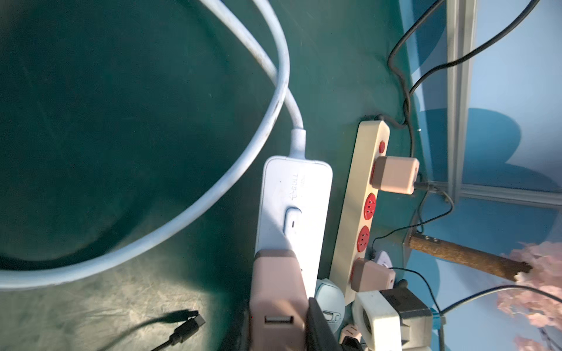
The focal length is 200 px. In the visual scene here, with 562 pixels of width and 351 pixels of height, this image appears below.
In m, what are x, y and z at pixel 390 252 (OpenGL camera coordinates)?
(0.291, -0.148, -0.506)

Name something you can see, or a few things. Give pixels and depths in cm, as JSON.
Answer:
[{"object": "charger", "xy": [275, 282], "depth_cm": 7.9}, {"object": "strip", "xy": [291, 187], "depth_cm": 10.1}]

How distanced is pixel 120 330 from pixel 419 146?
2.241 feet

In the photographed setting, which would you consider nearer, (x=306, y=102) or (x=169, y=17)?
(x=169, y=17)

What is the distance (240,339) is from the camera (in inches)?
2.44

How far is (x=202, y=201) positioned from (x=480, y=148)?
73.0 cm

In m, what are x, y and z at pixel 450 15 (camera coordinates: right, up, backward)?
(0.232, 0.222, -0.264)

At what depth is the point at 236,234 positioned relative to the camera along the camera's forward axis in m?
0.159

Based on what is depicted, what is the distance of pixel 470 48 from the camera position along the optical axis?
0.947 ft

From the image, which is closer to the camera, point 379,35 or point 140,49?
point 140,49

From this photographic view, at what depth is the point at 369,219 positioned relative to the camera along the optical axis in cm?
28.5

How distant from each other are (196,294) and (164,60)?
0.142 meters

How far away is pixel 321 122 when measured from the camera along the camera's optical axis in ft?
0.698

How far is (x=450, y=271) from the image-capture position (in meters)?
0.674

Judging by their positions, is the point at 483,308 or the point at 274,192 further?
the point at 483,308

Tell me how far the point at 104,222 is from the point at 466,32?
0.454 meters

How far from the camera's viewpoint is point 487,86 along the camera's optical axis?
1.254ft

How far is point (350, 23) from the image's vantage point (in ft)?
0.722
